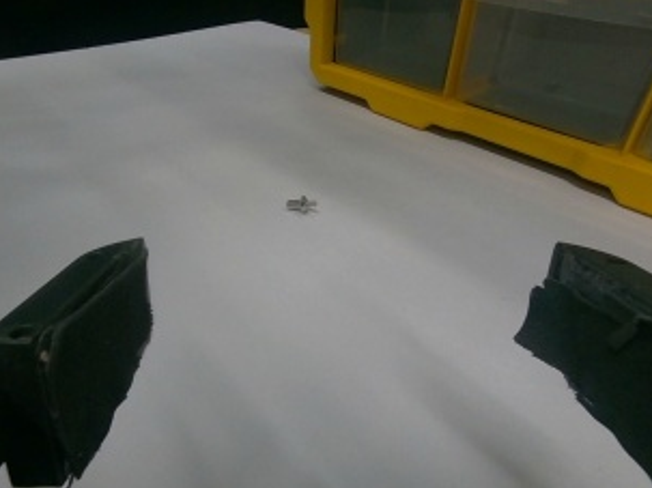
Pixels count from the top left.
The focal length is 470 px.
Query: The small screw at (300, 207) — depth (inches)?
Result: The small screw at (300, 207) sits about 10.5 inches away.
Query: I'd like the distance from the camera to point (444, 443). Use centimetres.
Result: 15.7 centimetres or so.
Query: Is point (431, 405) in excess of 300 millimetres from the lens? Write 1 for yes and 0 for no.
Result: 0
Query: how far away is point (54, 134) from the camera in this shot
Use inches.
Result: 13.2 inches.
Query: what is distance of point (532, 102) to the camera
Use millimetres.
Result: Close to 308 millimetres.
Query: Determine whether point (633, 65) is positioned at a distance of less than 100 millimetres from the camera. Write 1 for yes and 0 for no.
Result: 0
